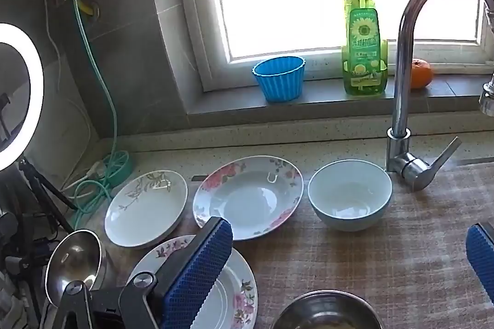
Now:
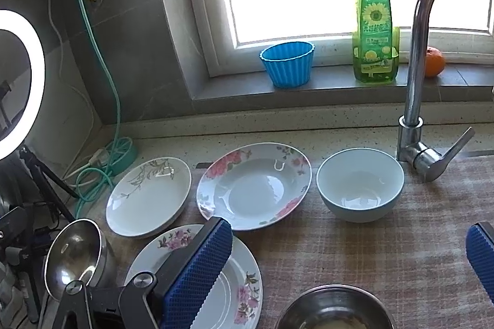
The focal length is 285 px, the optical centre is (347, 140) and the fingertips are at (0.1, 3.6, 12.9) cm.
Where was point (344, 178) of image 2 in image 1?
[334, 189]
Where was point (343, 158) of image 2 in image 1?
[333, 169]
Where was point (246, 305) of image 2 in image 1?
[242, 312]
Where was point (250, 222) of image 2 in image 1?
[245, 232]
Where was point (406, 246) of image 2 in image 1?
[396, 253]
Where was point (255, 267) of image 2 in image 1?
[250, 275]
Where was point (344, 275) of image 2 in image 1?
[336, 282]
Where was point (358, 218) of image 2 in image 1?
[348, 227]
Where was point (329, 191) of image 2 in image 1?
[320, 202]
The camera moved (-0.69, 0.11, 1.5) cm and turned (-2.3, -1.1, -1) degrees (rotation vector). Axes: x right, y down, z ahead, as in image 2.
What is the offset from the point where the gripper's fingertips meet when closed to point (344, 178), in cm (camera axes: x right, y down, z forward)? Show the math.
In image 1: (334, 189)
Lens distortion: small
With the camera's turn undone = (334, 189) rotated by (2.3, 1.1, 1) degrees = (339, 177)
Disparity in x = 339 - 344 = -5 px, too small to triangulate
Depth by eye: about 38.8 cm
Right of the camera = (x - centre x) * depth / focal length = (344 - 347) * 38.8 / 285 = -0.4 cm
Down from the camera = (y - centre y) * depth / focal length = (178 - 140) * 38.8 / 285 = 5.2 cm
Offset = (right, down, depth) - fingertips = (-0.4, 5.2, 38.8) - (0.1, 3.6, 12.9) = (-0.5, 1.6, 25.9) cm
Between the fingers? no
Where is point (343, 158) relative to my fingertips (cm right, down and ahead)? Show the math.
In image 1: (333, 169)
Lens distortion: small
With the camera's turn undone = (333, 169) rotated by (2.3, 1.1, 1) degrees = (338, 157)
Disparity in x = 338 - 343 = -5 px, too small to triangulate
Depth by eye: about 39.1 cm
Right of the camera = (x - centre x) * depth / focal length = (343 - 347) * 39.1 / 285 = -0.5 cm
Down from the camera = (y - centre y) * depth / focal length = (158 - 140) * 39.1 / 285 = 2.5 cm
Offset = (right, down, depth) - fingertips = (-0.5, 2.5, 39.1) - (0.1, 3.6, 12.9) = (-0.6, -1.1, 26.2) cm
Between the fingers? no
